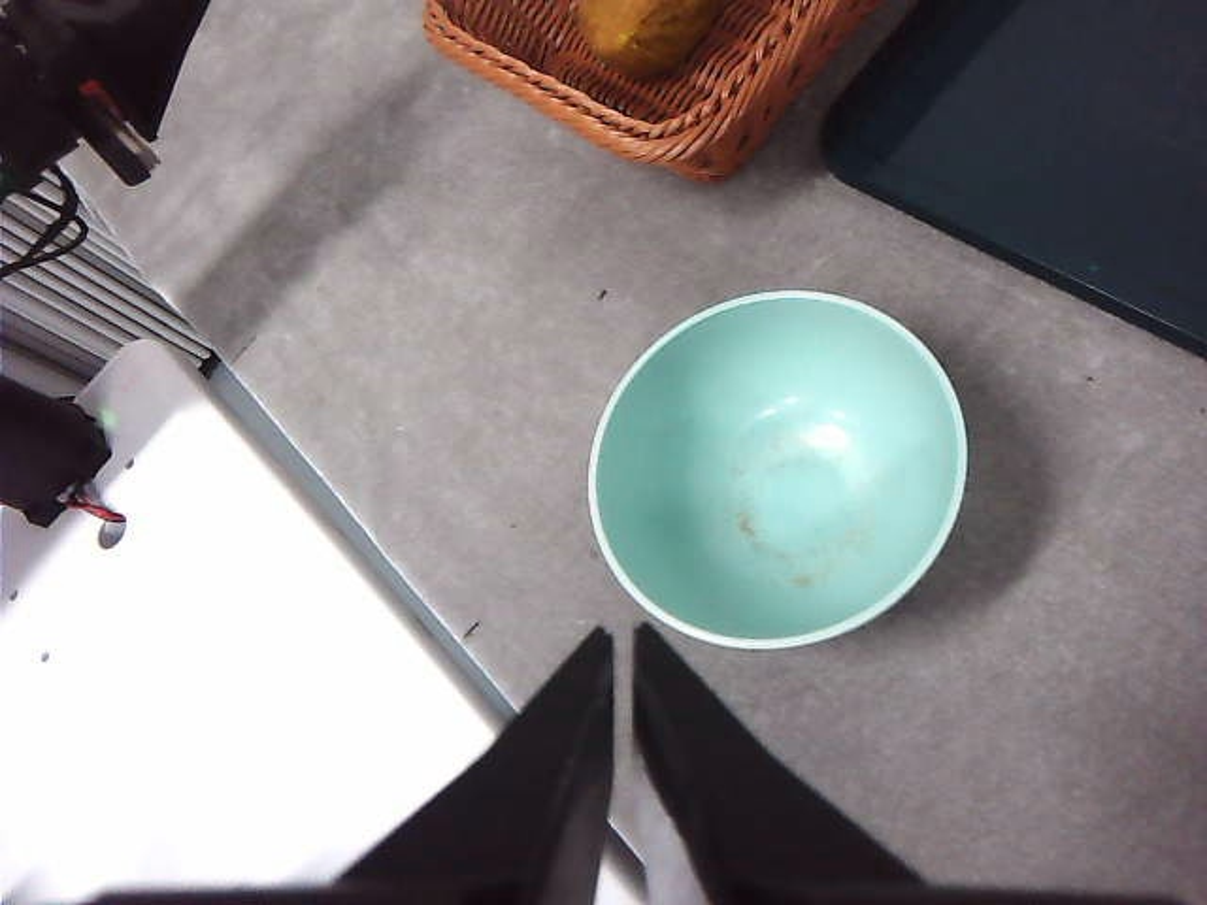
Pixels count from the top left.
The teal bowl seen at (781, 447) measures 4.7 in across.
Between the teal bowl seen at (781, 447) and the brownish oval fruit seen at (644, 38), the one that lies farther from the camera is the brownish oval fruit.
